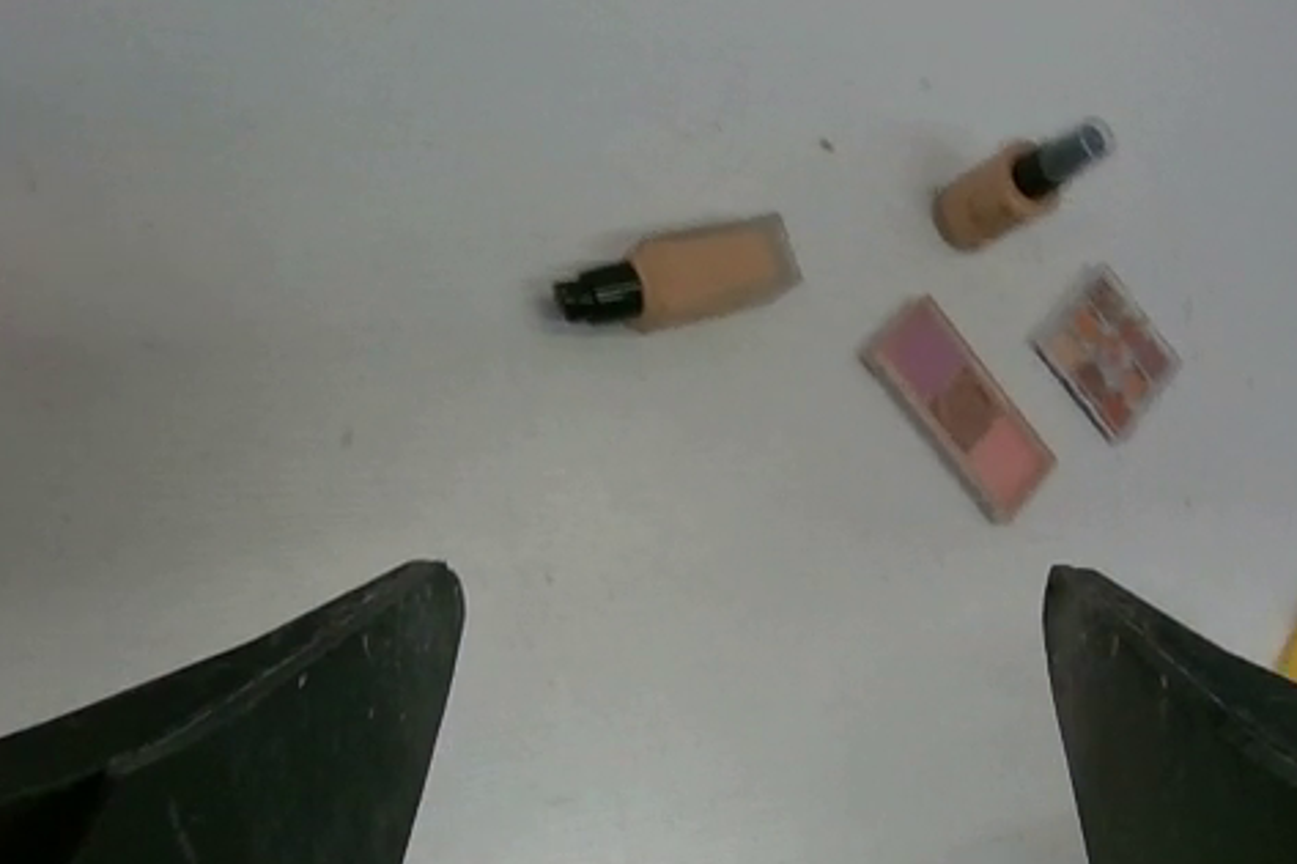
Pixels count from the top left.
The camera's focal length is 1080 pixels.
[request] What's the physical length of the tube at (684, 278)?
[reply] about 10.1 centimetres
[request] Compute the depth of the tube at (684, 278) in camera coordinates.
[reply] about 42.5 centimetres
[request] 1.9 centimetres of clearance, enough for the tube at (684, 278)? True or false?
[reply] false
